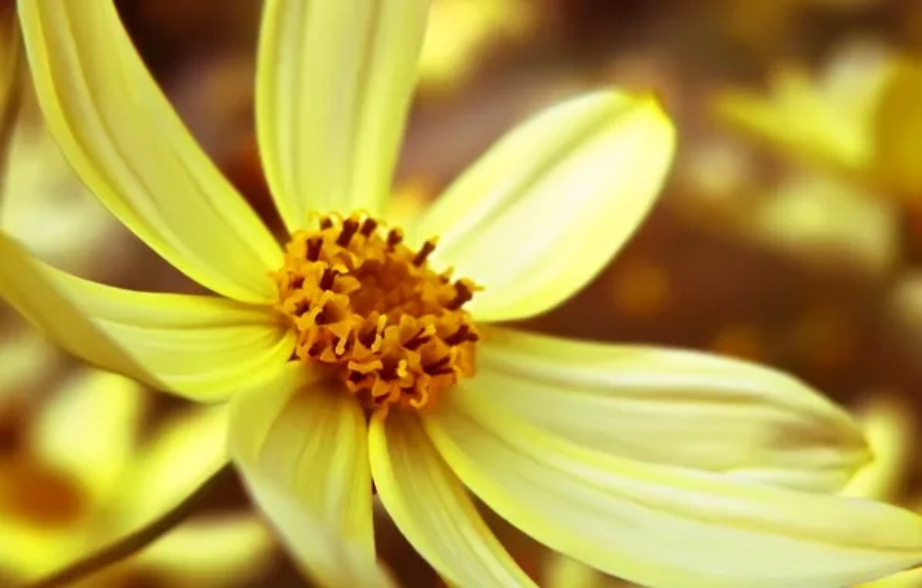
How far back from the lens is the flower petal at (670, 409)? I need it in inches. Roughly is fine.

3 inches

